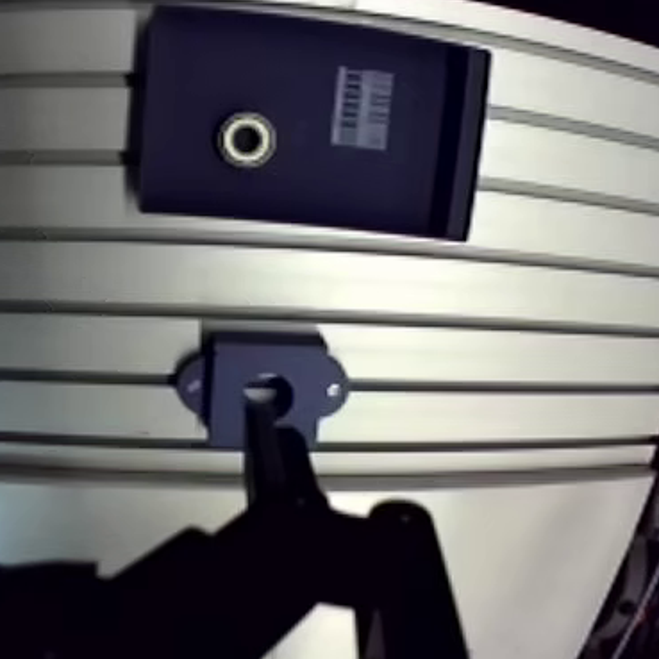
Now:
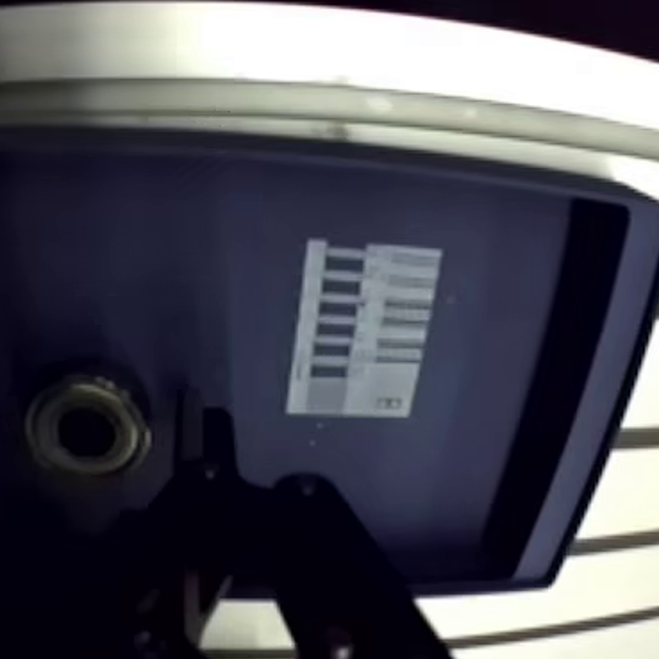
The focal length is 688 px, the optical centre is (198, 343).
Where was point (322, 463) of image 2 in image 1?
[347, 171]
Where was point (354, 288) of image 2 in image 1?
[358, 88]
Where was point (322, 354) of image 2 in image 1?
[345, 116]
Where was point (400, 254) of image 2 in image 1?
[377, 74]
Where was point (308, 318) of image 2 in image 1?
[339, 100]
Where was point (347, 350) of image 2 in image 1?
[356, 115]
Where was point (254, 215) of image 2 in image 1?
[318, 54]
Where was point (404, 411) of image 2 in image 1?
[383, 147]
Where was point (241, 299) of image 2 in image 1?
[312, 89]
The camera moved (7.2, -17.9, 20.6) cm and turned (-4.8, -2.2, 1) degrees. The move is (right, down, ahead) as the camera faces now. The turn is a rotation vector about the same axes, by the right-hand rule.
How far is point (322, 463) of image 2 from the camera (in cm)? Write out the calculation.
Match in image 1: (347, 171)
Lens distortion: too large to triangulate
Estimated depth: about 19.6 cm
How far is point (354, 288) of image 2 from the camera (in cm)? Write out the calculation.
Match in image 1: (358, 88)
Lens distortion: too large to triangulate
Estimated depth: about 17.3 cm
